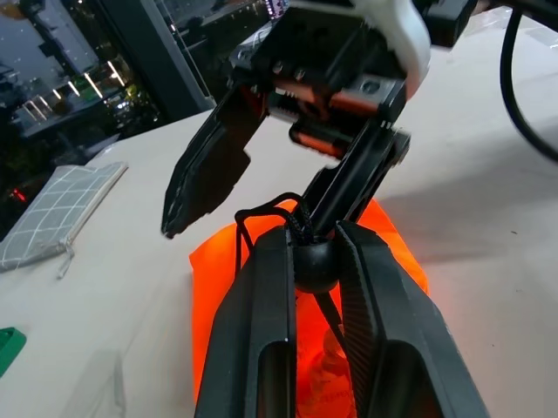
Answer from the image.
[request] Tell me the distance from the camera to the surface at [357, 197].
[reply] Approx. 11.7 cm.
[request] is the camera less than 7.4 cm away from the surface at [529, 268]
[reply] No.
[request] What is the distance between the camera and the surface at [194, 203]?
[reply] Approx. 13.9 cm.
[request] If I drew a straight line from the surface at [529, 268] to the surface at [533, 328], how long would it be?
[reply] Approx. 3.5 cm.
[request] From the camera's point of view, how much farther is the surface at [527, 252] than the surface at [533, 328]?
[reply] Approx. 3.0 cm.
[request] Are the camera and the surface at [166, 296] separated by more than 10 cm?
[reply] Yes.
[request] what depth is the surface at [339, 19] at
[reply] Approx. 12.1 cm.
